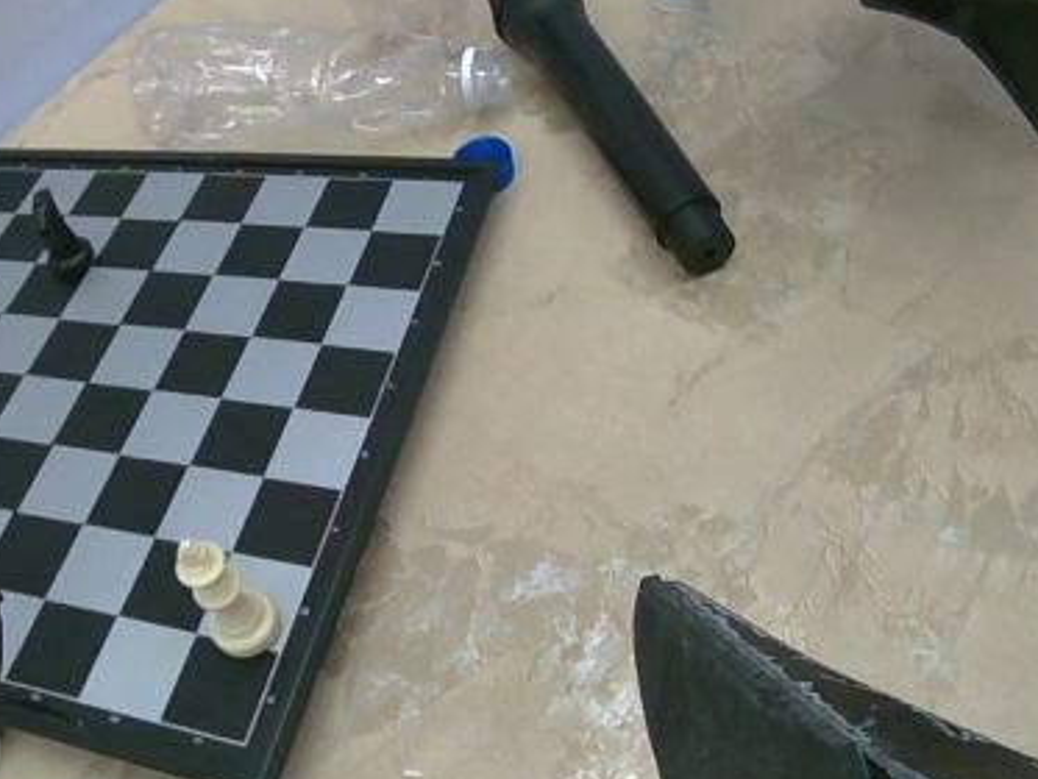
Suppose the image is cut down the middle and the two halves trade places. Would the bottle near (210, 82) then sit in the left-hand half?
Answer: No
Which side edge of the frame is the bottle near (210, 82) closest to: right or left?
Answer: Left
